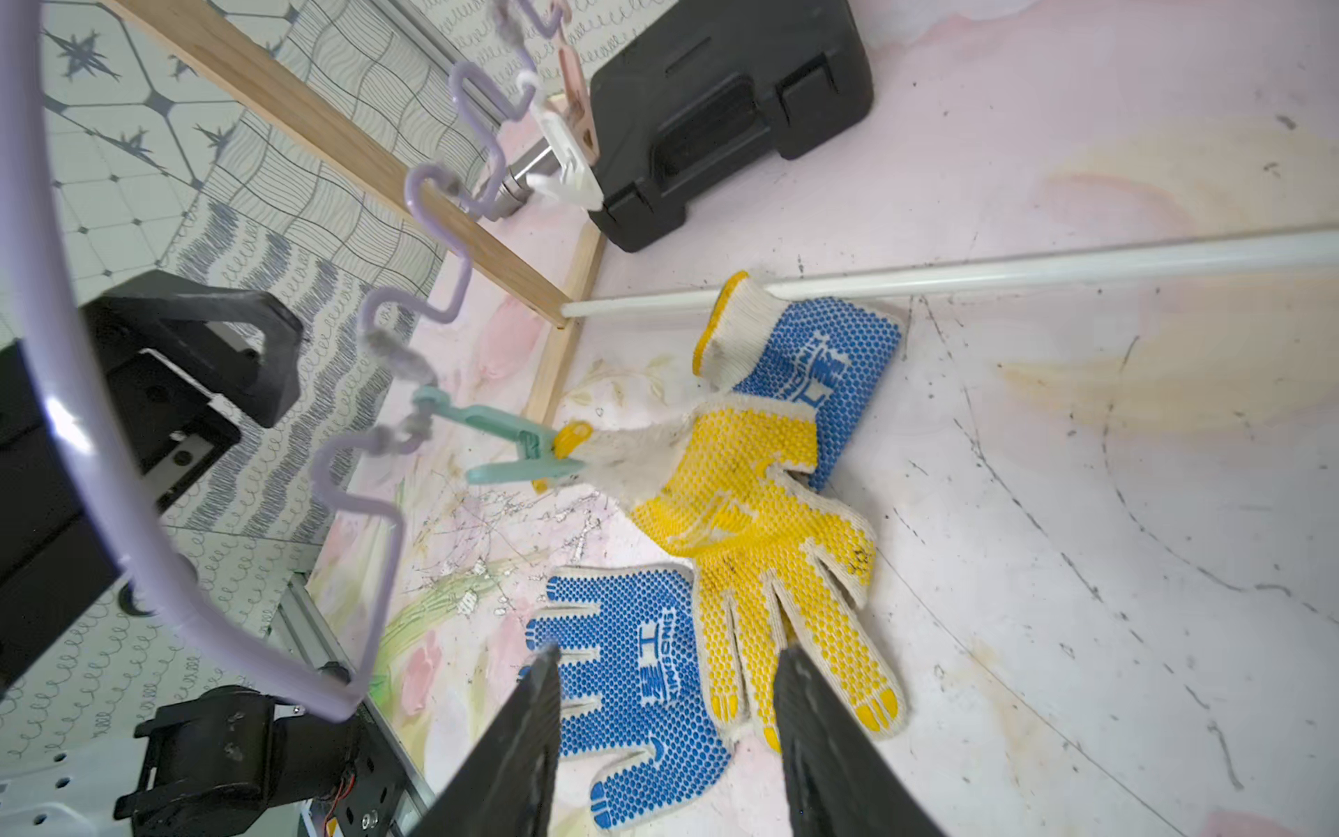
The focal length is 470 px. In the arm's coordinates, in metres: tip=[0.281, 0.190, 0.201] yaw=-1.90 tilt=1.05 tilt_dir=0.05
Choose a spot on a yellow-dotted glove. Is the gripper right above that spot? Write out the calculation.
Yellow-dotted glove: at (699, 480)
Going straight down, the gripper lands at: (863, 672)
Gap right in the image ≈ -0.040 m
Gap up in the image ≈ 0.073 m
Image right, in the arm's axes = (cos(yaw), sin(yaw)) = (cos(-1.90), sin(-1.90)) = (-0.323, -0.946)
Image up, in the arm's axes = (-sin(yaw), cos(yaw)) = (0.946, -0.323)
Move = gap right × image right + gap up × image up = -0.040 × (-0.323, -0.946) + 0.073 × (0.946, -0.323) = (0.082, 0.014) m
Goal = tip + move = (0.281, 0.190) + (0.082, 0.014) = (0.363, 0.204) m
Length of the move = √(0.082² + 0.014²) = 0.083 m
Lined up (within 0.02 m)? 0.083 ≥ 0.02, so no
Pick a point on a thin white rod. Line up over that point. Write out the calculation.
Thin white rod: at (1053, 271)
Going straight down, the gripper lands at: (863, 672)
Gap right in the image ≈ 0.125 m
Gap up in the image ≈ 0.169 m
Image right, in the arm's axes = (cos(yaw), sin(yaw)) = (cos(-1.90), sin(-1.90)) = (-0.323, -0.946)
Image up, in the arm's axes = (-sin(yaw), cos(yaw)) = (0.946, -0.323)
Move = gap right × image right + gap up × image up = 0.125 × (-0.323, -0.946) + 0.169 × (0.946, -0.323) = (0.119, -0.173) m
Goal = tip + move = (0.281, 0.190) + (0.119, -0.173) = (0.400, 0.017) m
Length of the move = √(0.119² + (-0.173)²) = 0.210 m
Lined up to begin with (within 0.02 m)? 0.210 ≥ 0.02, so no
